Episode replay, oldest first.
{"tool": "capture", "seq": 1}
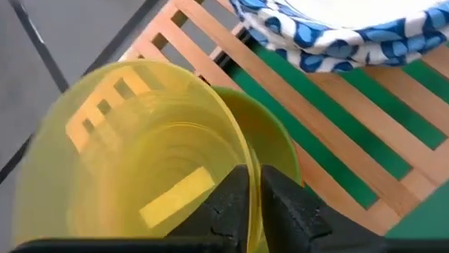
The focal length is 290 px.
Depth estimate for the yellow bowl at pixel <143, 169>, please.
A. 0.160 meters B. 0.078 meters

A.

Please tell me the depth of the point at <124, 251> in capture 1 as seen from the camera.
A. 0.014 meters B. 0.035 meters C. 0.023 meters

B.

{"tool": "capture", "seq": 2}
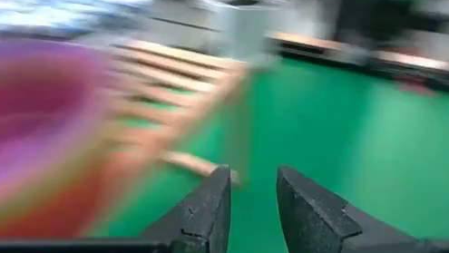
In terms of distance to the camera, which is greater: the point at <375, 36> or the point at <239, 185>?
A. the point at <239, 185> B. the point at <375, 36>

B.

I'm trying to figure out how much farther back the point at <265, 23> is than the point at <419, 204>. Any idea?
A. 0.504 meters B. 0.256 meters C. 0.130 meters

B.

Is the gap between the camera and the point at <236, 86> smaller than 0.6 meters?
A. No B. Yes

B.

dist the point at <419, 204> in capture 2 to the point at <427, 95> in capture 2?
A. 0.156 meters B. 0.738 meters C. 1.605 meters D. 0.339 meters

D.

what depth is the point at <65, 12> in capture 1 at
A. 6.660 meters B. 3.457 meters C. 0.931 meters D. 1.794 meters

D.

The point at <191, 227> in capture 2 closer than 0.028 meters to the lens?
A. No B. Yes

A.

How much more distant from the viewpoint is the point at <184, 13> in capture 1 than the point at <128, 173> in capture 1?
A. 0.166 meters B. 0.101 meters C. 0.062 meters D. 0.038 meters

B.

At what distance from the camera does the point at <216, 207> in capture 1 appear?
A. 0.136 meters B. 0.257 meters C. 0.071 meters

C.

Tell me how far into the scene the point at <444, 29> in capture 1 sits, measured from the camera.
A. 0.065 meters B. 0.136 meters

B.

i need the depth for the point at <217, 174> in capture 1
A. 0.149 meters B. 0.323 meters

A.

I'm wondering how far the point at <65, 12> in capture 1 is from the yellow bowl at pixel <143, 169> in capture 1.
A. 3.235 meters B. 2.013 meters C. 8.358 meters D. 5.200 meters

B.

